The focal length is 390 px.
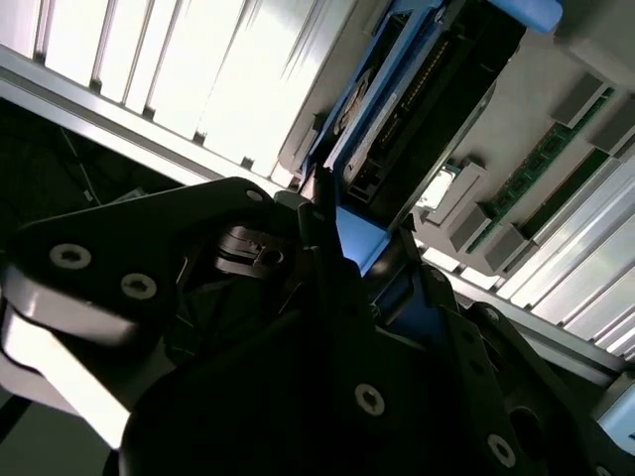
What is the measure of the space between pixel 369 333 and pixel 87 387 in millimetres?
51

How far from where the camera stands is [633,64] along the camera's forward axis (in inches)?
4.96

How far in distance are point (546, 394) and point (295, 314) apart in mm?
66

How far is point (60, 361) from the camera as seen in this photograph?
0.211ft

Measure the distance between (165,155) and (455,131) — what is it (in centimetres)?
24.0

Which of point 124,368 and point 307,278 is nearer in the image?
point 124,368

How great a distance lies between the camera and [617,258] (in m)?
0.324

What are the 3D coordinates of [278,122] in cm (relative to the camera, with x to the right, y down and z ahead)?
(-2.7, -8.2, 28.4)

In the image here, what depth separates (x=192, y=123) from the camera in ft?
0.943

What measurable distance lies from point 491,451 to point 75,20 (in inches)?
12.76

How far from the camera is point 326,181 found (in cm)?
14.1

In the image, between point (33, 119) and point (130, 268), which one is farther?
point (33, 119)

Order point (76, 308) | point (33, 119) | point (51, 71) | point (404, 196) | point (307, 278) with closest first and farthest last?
point (76, 308)
point (307, 278)
point (404, 196)
point (51, 71)
point (33, 119)

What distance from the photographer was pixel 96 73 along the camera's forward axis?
274 mm

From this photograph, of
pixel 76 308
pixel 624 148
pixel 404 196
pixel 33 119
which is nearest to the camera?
pixel 76 308

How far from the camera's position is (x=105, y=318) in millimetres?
62

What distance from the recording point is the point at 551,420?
0.092 meters

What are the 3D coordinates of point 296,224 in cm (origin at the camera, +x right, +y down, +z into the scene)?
(-0.6, -0.3, 11.7)

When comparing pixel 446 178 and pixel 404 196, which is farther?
pixel 446 178

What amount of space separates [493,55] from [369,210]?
0.061m

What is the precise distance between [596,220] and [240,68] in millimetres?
296

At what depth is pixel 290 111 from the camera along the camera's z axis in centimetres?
28.0

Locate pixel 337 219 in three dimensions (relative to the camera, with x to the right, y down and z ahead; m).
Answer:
(0.007, -0.005, 0.128)
